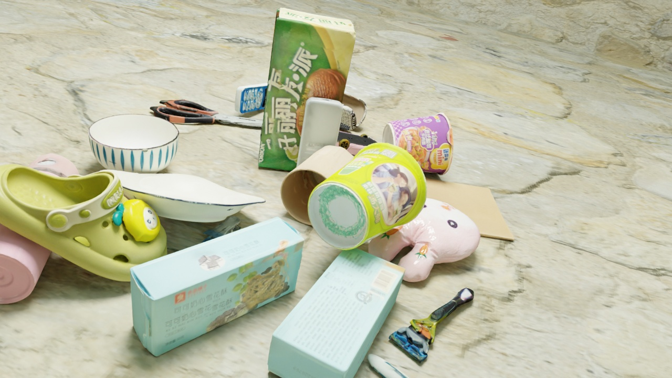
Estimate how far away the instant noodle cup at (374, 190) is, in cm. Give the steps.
Endpoints: (320, 238), (416, 160)
Real size: about 14.5 cm
Size in the image = sqrt((416 - 320)^2 + (238 - 160)^2) = 124 px
Focal length: about 480 px
Depth = focal length * real size / size in the image = 480 * 14.5 / 124 = 56.1 cm
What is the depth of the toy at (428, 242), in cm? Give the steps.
Endpoints: (403, 278), (475, 224)
Real size: about 12.2 cm
Size in the image = sqrt((475 - 403)^2 + (278 - 224)^2) = 90 px
Depth = focal length * real size / size in the image = 480 * 12.2 / 90 = 65.1 cm
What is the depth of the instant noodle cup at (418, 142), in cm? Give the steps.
Endpoints: (382, 141), (453, 141)
Real size: about 12.3 cm
Size in the image = 453 - 382 = 71 px
Depth = focal length * real size / size in the image = 480 * 12.3 / 71 = 83.2 cm
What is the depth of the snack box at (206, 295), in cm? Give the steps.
Endpoints: (132, 319), (303, 237)
Real size: about 19.3 cm
Size in the image = sqrt((303 - 132)^2 + (319 - 237)^2) = 190 px
Depth = focal length * real size / size in the image = 480 * 19.3 / 190 = 48.8 cm
